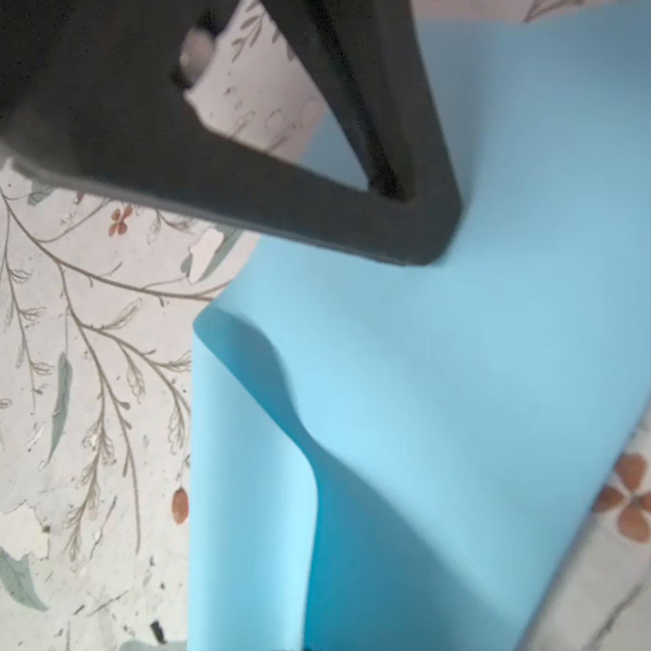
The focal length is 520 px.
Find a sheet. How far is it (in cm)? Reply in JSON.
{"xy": [488, 385], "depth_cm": 9.8}
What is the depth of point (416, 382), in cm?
10.5
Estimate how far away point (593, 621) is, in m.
0.082
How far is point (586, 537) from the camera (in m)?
0.085
